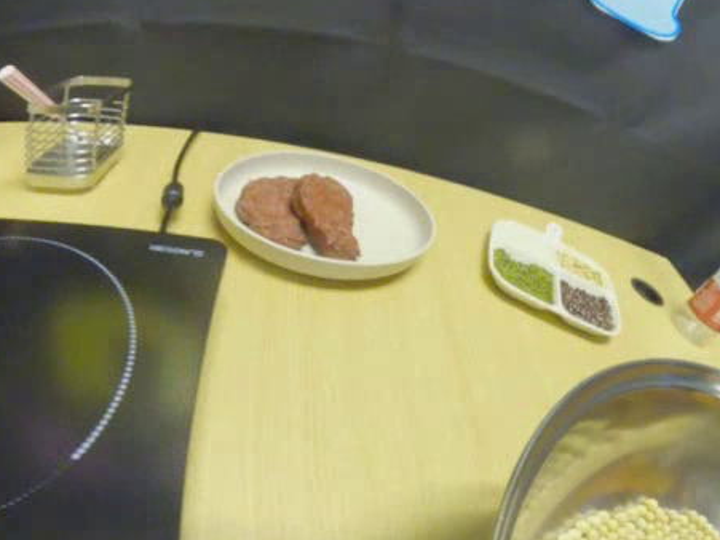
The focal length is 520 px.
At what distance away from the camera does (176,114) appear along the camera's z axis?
0.627m

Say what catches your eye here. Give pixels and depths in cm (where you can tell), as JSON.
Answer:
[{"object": "plate", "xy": [383, 234], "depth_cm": 50.6}, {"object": "steel pot", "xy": [671, 454], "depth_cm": 20.0}, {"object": "wire basket", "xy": [77, 131]}, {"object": "wooden table", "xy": [336, 422], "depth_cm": 30.2}]

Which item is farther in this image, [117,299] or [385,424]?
[385,424]

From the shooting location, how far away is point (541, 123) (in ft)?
2.210

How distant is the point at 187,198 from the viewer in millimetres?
484

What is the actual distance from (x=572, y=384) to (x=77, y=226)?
0.421 metres

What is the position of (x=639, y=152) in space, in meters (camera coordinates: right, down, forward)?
(0.415, -0.234, 0.696)

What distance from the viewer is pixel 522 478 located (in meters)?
0.125

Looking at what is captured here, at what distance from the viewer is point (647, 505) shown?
19.6 centimetres

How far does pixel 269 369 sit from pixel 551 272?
355mm

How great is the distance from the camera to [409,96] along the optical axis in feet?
2.123

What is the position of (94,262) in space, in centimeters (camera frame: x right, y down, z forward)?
(-16.6, -1.5, 29.4)

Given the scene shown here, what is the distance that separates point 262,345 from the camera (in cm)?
34.4

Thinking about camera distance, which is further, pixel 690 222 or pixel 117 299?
pixel 690 222

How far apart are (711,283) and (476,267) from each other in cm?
33.0

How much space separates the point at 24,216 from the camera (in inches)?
15.86

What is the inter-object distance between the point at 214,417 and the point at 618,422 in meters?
0.219

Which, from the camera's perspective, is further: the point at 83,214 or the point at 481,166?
the point at 481,166
